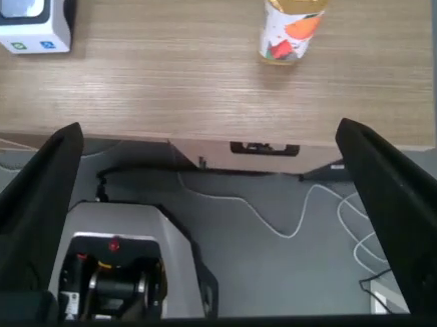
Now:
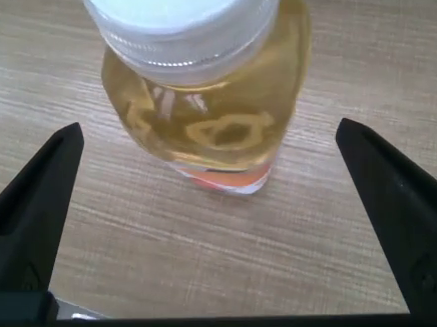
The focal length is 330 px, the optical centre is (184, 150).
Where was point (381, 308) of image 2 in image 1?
[365, 98]
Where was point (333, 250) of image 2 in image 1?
[340, 79]
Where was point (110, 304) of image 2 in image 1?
[236, 128]
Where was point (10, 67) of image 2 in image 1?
[138, 22]
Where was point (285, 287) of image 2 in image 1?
[321, 99]
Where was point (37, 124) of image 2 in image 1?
[167, 50]
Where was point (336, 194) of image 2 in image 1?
[337, 54]
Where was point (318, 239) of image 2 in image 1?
[332, 75]
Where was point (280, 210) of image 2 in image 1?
[312, 66]
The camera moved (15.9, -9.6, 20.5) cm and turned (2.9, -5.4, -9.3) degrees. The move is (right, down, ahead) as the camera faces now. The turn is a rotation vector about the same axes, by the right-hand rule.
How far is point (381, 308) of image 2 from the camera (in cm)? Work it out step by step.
In image 1: (365, 98)
Lens distortion: small
Without the rotation = (365, 98) rotated by (-2.9, 5.4, 9.3) degrees = (412, 146)
Shift in y = 146 - 308 = -162 px
Pixels from centre = 146 - 150 = -4 px
Depth = (focal length × move down - pixels from centre × move ahead) / shift = (330 × (-9.6) - (-4) × 20.5) / (-162) = (-3168 - (-82)) / (-162) = -3086 / (-162) = 19.0 cm
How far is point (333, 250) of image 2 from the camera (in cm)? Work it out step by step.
In image 1: (340, 79)
Lens distortion: small
Without the rotation = (340, 79) rotated by (-2.9, 5.4, 9.3) degrees = (387, 123)
Shift in y = 123 - 250 = -127 px
Pixels from centre = 123 - 150 = -27 px
Depth = (focal length × move down - pixels from centre × move ahead) / shift = (330 × (-9.6) - (-27) × 20.5) / (-127) = (-3168 - (-553.5)) / (-127) = -2614.5 / (-127) = 20.6 cm
